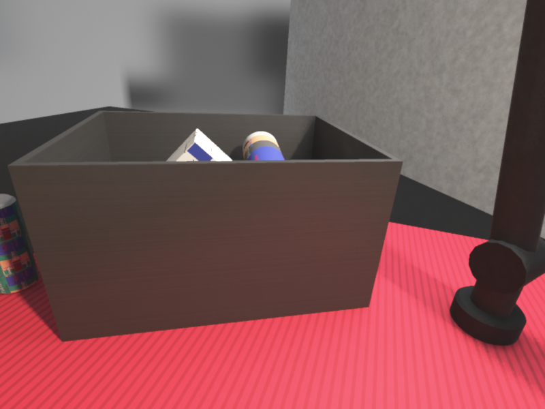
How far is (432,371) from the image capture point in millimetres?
373

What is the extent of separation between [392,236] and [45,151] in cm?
59.4

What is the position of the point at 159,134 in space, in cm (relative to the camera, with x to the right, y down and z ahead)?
(-20.6, -12.7, 58.3)

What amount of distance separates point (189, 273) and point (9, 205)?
25.7 centimetres

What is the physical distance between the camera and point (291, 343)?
15.71 inches

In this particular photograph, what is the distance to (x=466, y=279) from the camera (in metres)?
0.54

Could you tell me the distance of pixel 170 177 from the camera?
0.33m

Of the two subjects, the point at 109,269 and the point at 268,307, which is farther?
the point at 268,307

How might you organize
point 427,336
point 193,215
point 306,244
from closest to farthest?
point 193,215, point 306,244, point 427,336

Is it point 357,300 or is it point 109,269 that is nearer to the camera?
point 109,269

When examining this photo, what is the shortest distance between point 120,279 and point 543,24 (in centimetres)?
51.4

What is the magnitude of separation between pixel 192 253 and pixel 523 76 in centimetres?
40.6

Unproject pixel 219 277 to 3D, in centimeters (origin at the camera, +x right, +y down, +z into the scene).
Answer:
(-6.4, 8.9, 38.9)

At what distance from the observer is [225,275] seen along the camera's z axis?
390mm

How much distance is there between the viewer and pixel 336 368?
370 mm

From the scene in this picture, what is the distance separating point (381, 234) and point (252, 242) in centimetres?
16.7

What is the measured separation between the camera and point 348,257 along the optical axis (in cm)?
41.7

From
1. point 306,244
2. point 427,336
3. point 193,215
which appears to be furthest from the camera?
point 427,336

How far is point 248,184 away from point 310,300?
192 millimetres

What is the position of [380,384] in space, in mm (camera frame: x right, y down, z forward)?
(120, 199, 355)

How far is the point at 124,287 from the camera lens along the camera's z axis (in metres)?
0.37

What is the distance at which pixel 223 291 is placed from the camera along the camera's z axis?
0.40 metres

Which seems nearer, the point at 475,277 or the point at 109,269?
the point at 109,269
